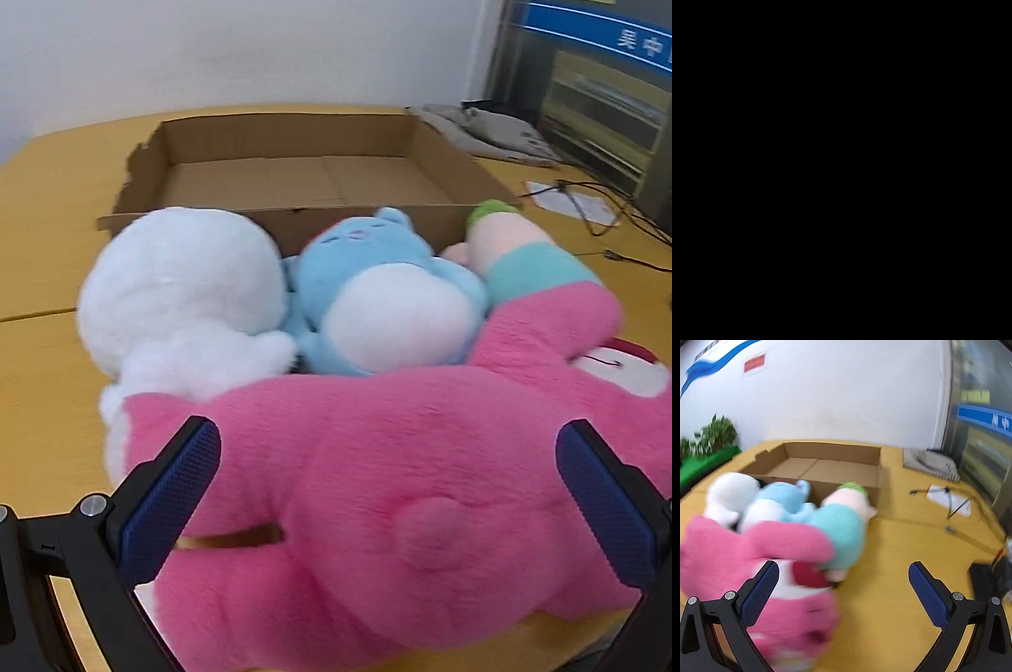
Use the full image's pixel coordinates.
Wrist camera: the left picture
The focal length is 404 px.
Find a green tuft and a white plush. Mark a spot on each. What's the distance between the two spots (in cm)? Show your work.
Green tuft: at (490, 210), depth ≈ 40.3 cm
White plush: at (188, 286), depth ≈ 22.2 cm
Gap across the image ≈ 24.2 cm
Depth gap = 40.3 - 22.2 = 18.1 cm
Total distance = √(gap across the image² + depth gap²) = √(24.2² + 18.1²) = 30.2 cm
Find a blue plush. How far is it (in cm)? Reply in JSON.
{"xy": [385, 293], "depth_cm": 27.2}
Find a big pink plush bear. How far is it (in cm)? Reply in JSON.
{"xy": [417, 496], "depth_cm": 13.3}
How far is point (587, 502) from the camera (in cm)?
8.5
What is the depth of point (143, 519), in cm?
6.3
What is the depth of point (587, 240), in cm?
59.9
